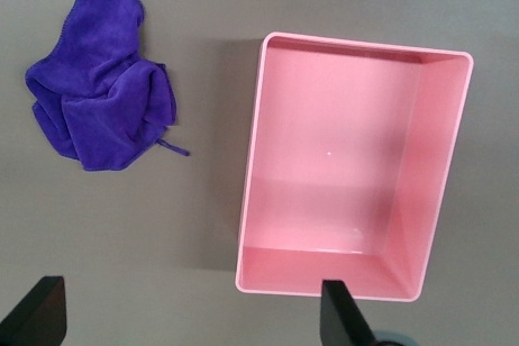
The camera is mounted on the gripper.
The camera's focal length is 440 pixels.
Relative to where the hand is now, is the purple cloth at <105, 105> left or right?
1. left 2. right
1
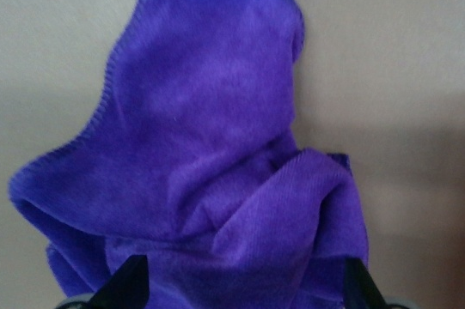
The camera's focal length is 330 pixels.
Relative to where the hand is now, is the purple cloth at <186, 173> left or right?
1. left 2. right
1
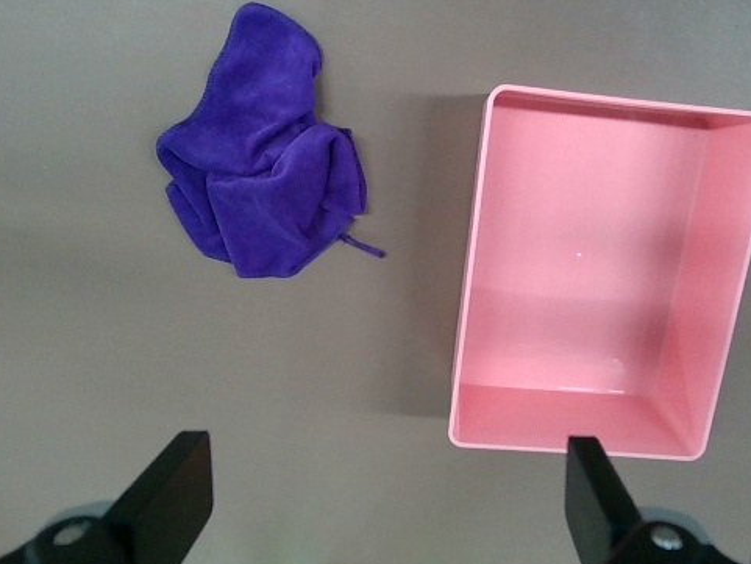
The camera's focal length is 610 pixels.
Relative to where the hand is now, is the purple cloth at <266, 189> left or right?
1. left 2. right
1
